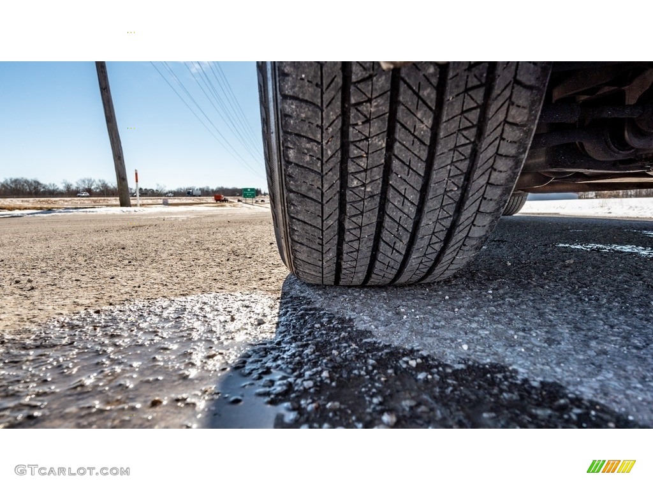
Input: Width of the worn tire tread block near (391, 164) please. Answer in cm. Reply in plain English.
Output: roughly 25.0 centimetres
